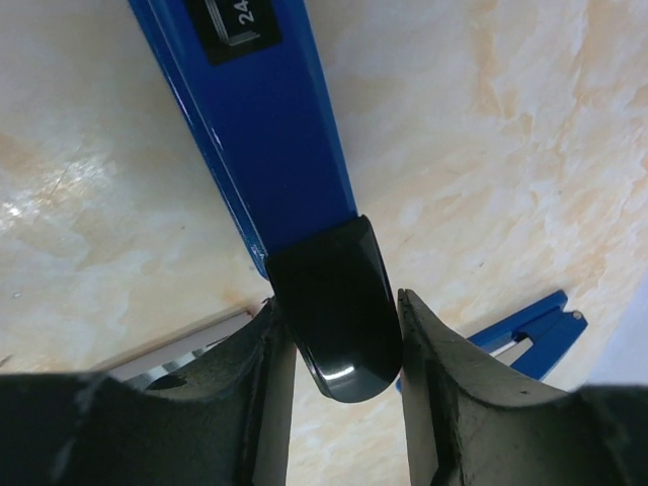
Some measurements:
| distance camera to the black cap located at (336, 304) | 120 mm |
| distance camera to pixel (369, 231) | 120 mm |
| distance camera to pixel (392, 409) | 362 mm |
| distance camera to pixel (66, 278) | 145 mm |
